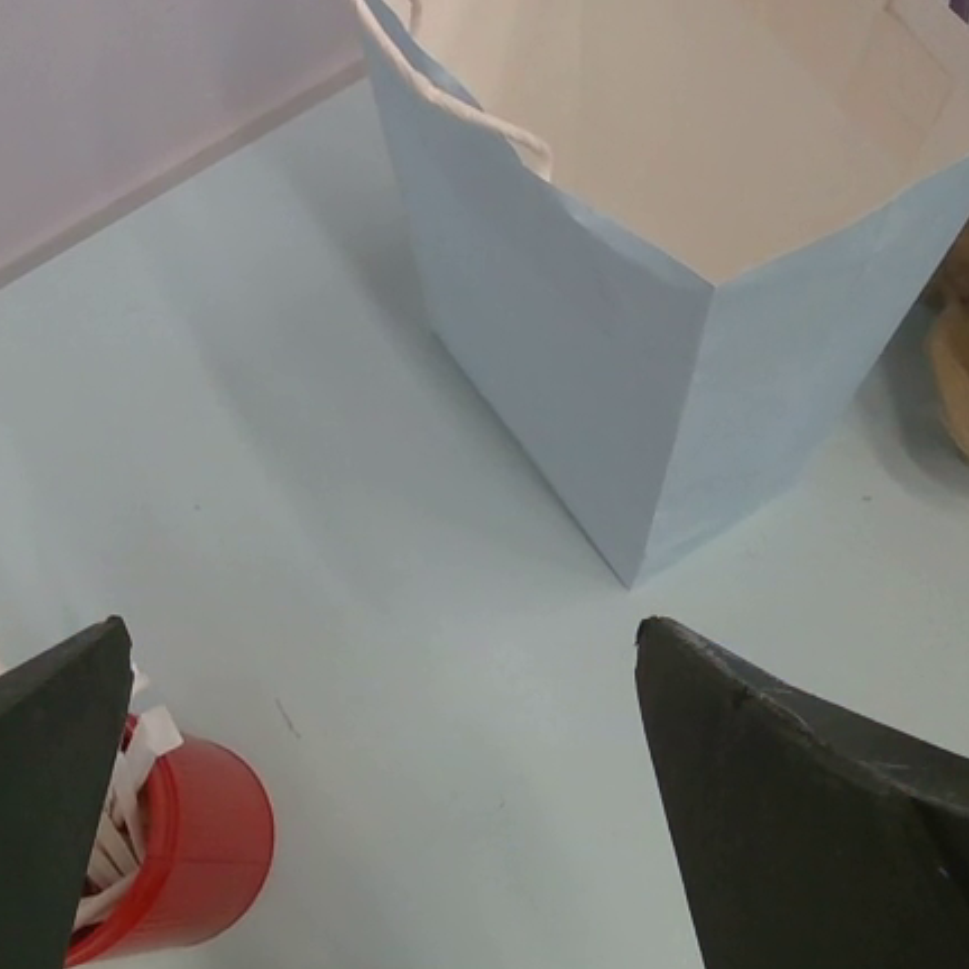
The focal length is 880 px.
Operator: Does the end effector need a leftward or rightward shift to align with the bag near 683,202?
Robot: In this image, the bag near 683,202 sits on the gripper's right.
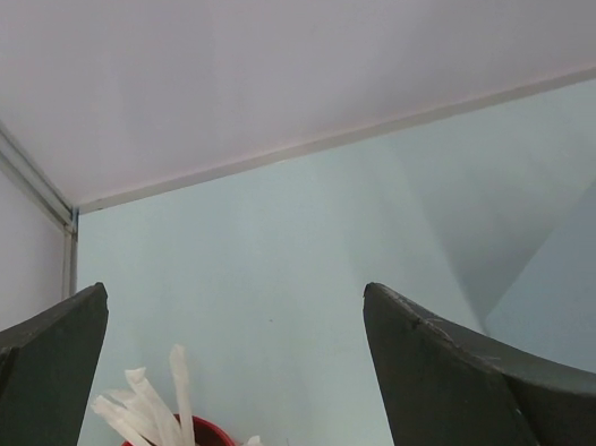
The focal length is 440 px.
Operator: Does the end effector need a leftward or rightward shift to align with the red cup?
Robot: In this image, the red cup sits on the gripper's left.
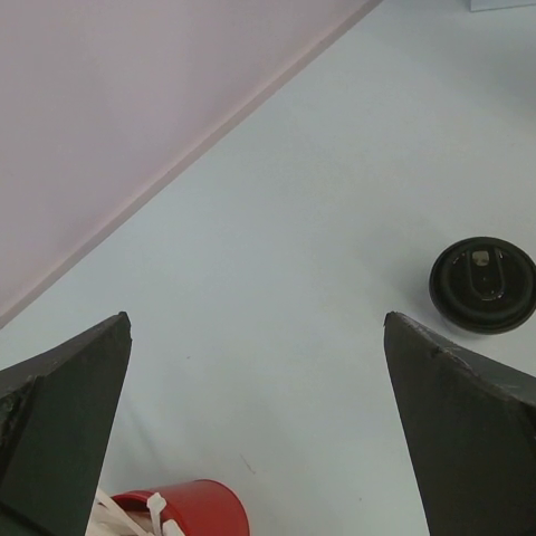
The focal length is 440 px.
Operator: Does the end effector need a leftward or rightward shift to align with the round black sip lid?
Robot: In this image, the round black sip lid sits on the gripper's right.
